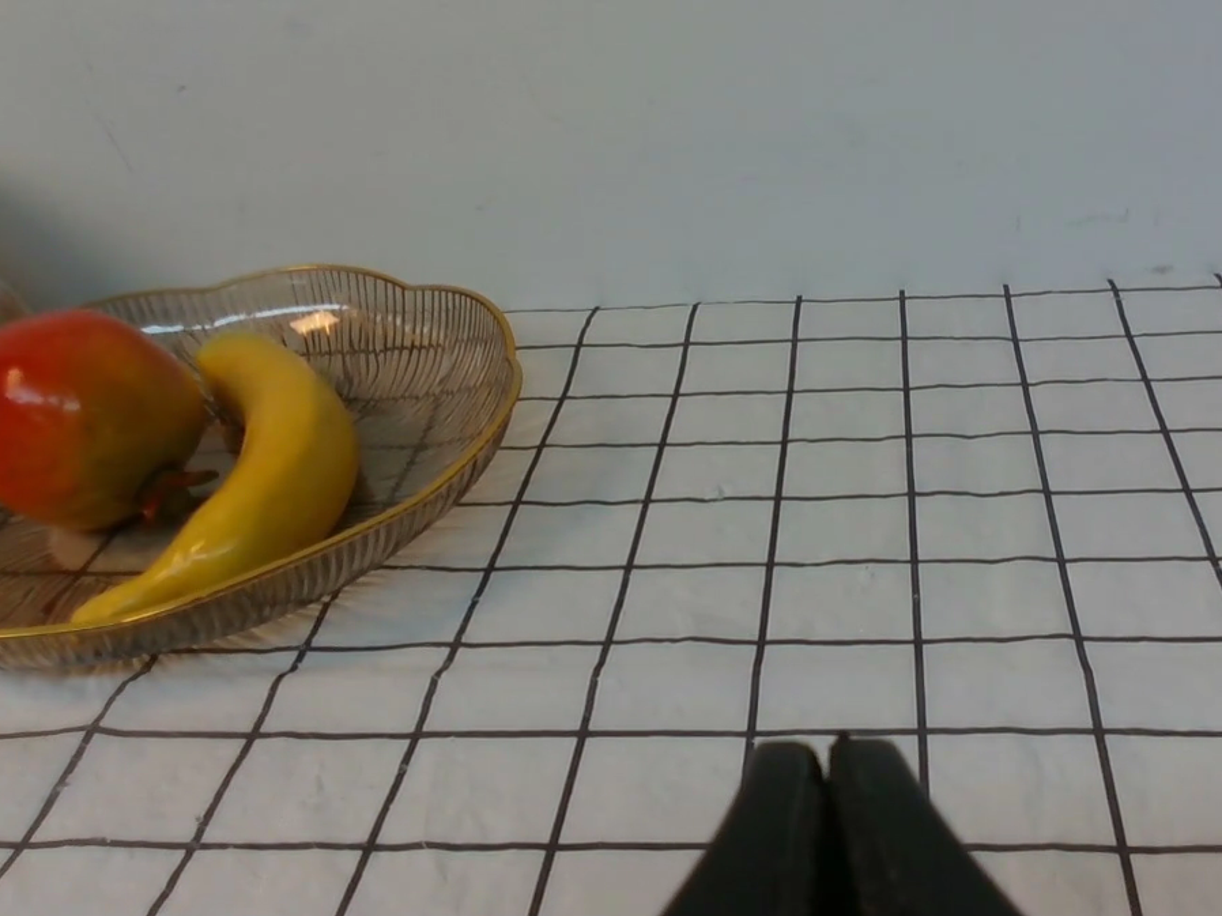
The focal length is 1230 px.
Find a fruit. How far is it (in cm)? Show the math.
Location: (78, 410)
Opposite edges: (73, 311), (83, 530)
Size in the image = √((83 − 73)² + (530 − 311)²) = 219 px
Physical size ≈ 7.5 cm
Distance = focal length × physical size ÷ size in the image = 1230 × 7.5 ÷ 219 = 42.1 cm
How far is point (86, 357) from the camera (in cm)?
41.5
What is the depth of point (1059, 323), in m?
0.55
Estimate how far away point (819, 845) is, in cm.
9.5
